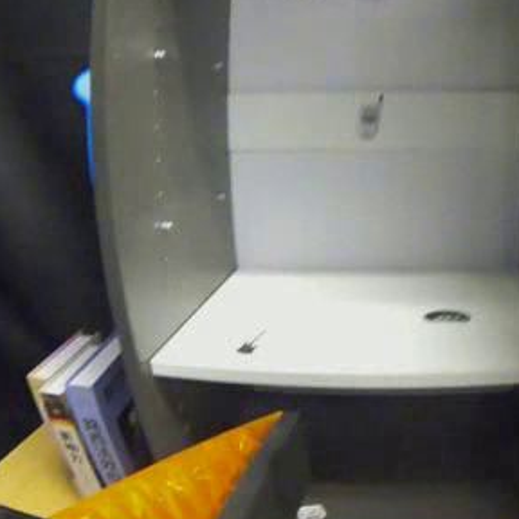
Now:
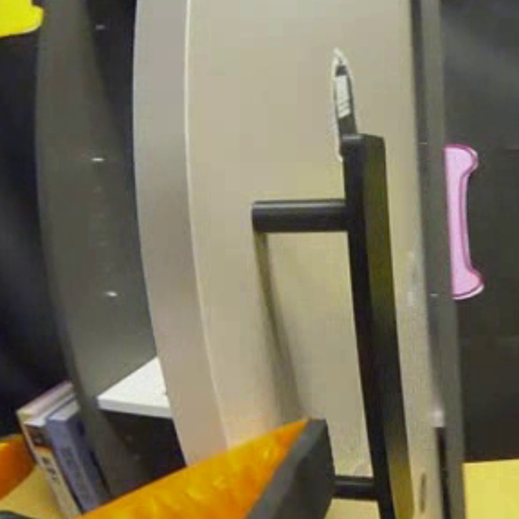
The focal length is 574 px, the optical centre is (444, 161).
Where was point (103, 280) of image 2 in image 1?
[157, 207]
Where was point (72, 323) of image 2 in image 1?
[125, 263]
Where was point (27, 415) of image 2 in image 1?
[40, 380]
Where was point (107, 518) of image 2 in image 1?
on the gripper
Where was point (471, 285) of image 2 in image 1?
out of view
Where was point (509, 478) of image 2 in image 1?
out of view
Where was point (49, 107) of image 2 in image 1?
out of view
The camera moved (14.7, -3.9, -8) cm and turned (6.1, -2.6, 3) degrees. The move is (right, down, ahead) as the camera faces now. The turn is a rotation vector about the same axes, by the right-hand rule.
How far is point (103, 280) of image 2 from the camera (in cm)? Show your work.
Match in image 1: (157, 207)
Lens distortion: too large to triangulate
Depth by eye ≈ 52.8 cm
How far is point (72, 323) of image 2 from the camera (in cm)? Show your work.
Match in image 1: (125, 263)
Lens distortion: too large to triangulate
Depth by eye ≈ 45.7 cm
